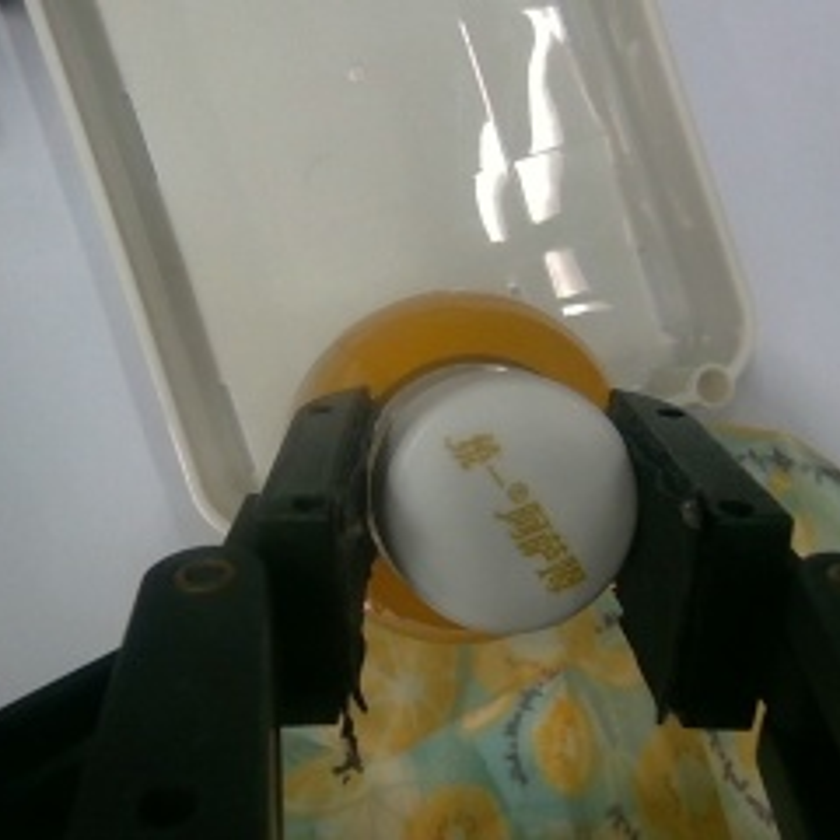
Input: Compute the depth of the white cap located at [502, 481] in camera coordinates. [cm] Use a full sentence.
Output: Along the camera's viewing axis, the white cap located at [502, 481] is 9.0 cm out.
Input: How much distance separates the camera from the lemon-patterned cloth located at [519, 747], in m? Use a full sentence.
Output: The lemon-patterned cloth located at [519, 747] has a depth from the camera of 0.299 m.
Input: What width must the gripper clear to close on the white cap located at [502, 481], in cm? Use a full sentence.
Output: The width across the white cap located at [502, 481] works out to 3.2 cm.
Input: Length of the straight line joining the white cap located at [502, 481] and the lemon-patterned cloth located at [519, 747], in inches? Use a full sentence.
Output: The distance of the white cap located at [502, 481] from the lemon-patterned cloth located at [519, 747] is about 9.6 in.
